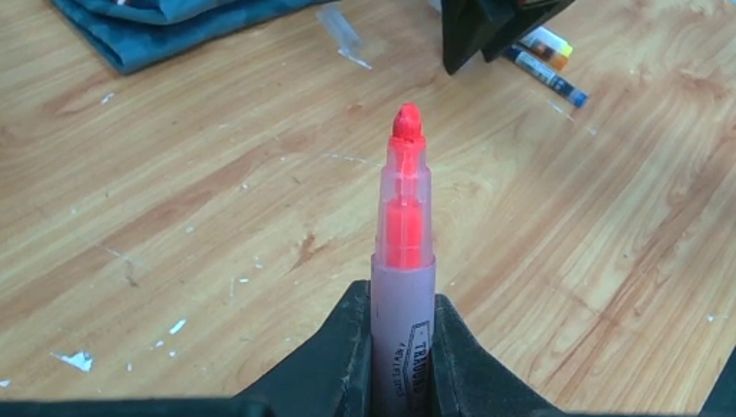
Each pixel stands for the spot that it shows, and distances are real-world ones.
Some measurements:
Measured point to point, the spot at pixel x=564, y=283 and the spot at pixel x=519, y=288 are 2.8 cm apart.
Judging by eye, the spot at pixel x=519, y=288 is 33.2 cm from the camera.
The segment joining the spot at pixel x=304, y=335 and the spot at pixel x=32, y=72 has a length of 22.2 cm.
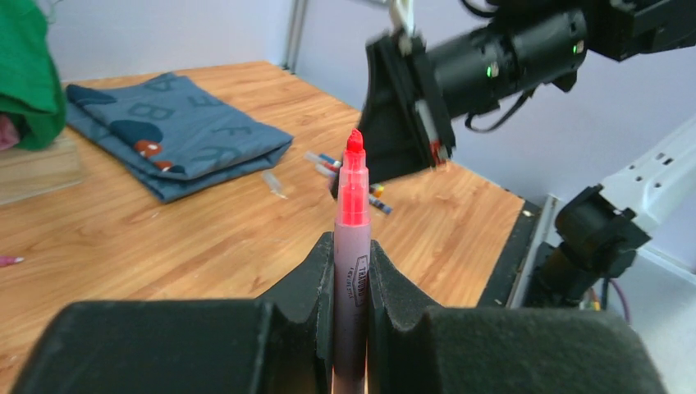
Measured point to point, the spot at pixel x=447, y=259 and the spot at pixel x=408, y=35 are 33.7 cm apart.
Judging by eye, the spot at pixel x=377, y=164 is 27.7 cm from the camera.
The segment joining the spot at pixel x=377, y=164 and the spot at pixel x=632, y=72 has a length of 59.4 cm.
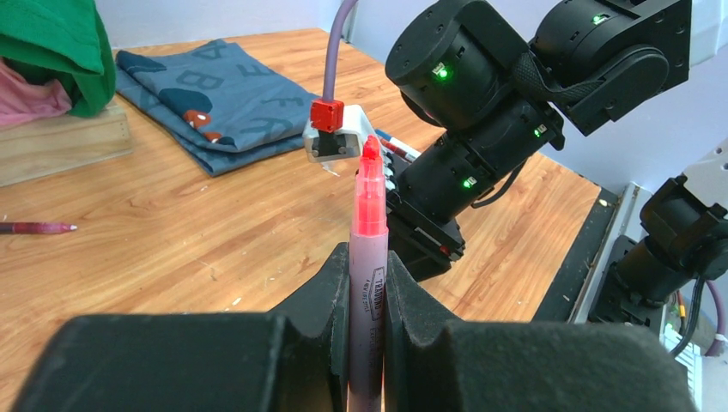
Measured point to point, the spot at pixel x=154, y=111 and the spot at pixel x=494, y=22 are 43.2 cm apart.
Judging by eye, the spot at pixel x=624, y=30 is 20.3 cm from the camera.
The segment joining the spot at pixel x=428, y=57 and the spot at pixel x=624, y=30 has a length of 11.0 cm.
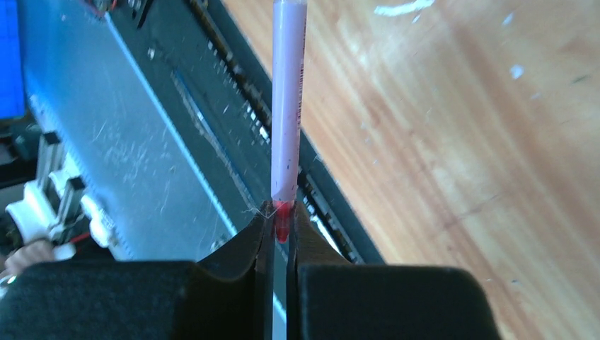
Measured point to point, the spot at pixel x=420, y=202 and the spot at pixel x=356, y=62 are 10.5 cm apart.
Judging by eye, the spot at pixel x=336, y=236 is 27.5 cm from the camera.
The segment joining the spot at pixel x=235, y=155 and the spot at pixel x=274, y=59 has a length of 21.2 cm.
